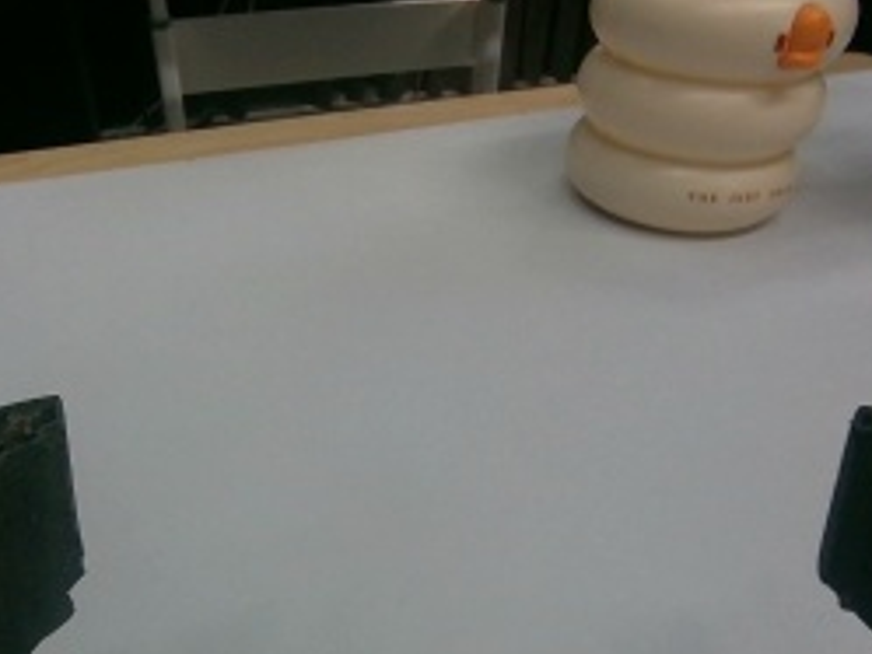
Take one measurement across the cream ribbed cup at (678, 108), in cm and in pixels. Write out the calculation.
Actual span ≈ 9.4 cm
Endpoints: (583, 108), (821, 108)
Span in pixels = 821 − 583 = 238 px
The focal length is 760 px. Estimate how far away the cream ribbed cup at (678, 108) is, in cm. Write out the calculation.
Depth = focal length × actual span / span in pixels = 760 × 9.4 / 238 = 30.0 cm
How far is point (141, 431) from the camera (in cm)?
23.0
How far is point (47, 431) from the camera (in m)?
0.081
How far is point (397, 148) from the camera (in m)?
0.408
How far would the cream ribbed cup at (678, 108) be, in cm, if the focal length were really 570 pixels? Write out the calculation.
Depth = focal length × actual span / span in pixels = 570 × 9.4 / 238 = 22.5 cm
